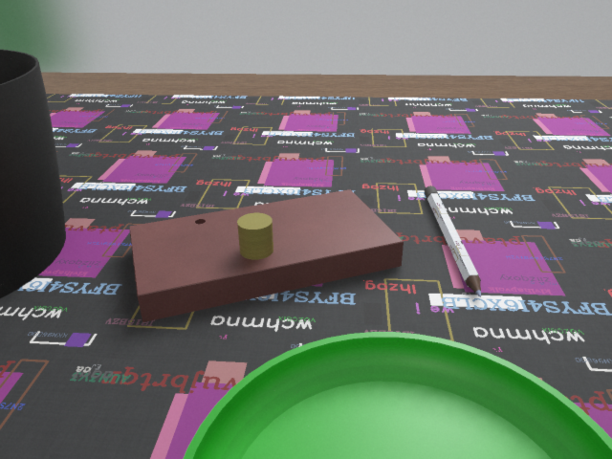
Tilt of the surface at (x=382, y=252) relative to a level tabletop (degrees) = 90°
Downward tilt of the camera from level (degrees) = 30°
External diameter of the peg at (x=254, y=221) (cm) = 2.2 centimeters
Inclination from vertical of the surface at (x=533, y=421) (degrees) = 49°
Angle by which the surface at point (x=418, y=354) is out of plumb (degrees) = 23°
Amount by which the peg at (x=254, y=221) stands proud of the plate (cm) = 2.2 centimeters
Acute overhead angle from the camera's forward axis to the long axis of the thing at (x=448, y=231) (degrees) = 1°
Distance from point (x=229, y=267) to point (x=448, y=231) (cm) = 16.1 centimeters
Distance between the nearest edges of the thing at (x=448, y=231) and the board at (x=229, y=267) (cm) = 3.5 centimeters
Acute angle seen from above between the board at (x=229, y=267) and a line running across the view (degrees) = 19°
